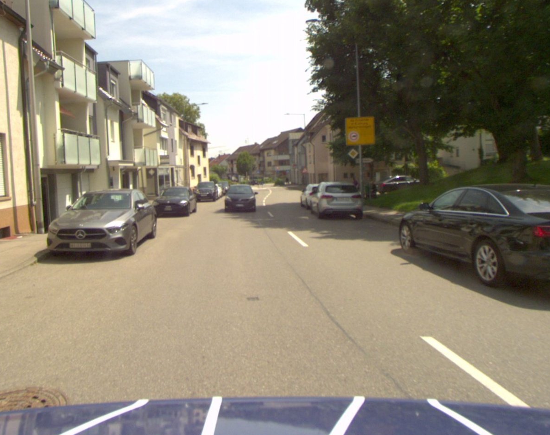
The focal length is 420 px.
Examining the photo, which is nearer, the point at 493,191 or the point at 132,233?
the point at 132,233

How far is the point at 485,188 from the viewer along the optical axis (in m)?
21.4

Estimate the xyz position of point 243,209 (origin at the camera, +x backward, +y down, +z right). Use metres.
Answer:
(-22.95, -0.45, -1.89)

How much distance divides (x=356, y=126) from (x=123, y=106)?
1287cm

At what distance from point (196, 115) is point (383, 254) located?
202 feet

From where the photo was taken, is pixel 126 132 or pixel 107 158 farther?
pixel 126 132

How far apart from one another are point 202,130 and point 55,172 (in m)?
52.1

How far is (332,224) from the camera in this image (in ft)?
57.1

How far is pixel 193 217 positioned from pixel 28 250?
34.9 feet

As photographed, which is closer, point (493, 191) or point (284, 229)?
point (284, 229)

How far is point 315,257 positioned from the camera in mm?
9911

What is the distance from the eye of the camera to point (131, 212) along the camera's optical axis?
9425 mm

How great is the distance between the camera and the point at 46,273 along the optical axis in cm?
757

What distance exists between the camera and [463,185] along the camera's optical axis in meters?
24.6

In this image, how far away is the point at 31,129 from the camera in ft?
38.1

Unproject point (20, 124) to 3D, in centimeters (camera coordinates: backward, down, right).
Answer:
(-1196, -287, -801)

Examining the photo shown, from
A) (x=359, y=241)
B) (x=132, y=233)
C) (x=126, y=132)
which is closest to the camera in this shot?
(x=132, y=233)

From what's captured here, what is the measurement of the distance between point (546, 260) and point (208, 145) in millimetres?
56580

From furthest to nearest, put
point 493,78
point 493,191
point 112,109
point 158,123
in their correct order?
point 158,123 → point 112,109 → point 493,191 → point 493,78

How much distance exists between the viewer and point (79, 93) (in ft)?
50.4

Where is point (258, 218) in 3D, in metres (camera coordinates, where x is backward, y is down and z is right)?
(-19.74, 0.03, -0.94)

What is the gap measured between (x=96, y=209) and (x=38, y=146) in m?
5.84

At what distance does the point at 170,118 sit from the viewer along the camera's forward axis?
3870 centimetres
